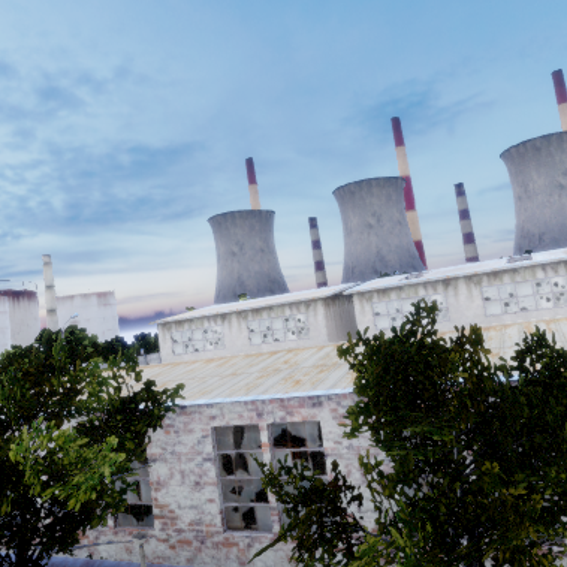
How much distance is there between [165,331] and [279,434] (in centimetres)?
2130

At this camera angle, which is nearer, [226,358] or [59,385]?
[59,385]

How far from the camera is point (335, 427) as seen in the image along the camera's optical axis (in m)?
13.3

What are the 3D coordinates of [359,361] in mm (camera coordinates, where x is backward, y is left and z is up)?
(-7722, -1267, -1257)

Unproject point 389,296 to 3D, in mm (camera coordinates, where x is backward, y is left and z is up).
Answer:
(-35063, -8038, -1029)

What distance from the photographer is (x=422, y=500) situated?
214 inches

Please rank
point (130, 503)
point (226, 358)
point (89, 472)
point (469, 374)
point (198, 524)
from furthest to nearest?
1. point (226, 358)
2. point (130, 503)
3. point (198, 524)
4. point (89, 472)
5. point (469, 374)

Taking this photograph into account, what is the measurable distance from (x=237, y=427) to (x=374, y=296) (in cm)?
1975

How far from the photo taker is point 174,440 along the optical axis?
1593 cm

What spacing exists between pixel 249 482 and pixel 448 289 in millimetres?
20716

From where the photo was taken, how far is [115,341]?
7578 centimetres

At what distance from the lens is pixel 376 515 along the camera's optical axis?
12.8 m

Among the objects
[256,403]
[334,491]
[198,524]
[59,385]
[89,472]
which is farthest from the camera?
[198,524]

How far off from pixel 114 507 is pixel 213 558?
16.9ft

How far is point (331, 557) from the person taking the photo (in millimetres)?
7392

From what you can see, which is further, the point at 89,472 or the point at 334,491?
the point at 89,472

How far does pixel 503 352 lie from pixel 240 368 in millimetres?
9802

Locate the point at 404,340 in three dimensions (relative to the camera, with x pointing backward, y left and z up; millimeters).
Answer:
(-7359, -1917, -890)

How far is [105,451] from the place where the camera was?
399 inches

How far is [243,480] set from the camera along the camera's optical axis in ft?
60.2

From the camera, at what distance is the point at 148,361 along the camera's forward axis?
7824cm

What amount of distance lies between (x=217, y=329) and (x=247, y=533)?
126 feet

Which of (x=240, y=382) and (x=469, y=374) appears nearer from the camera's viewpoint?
(x=469, y=374)
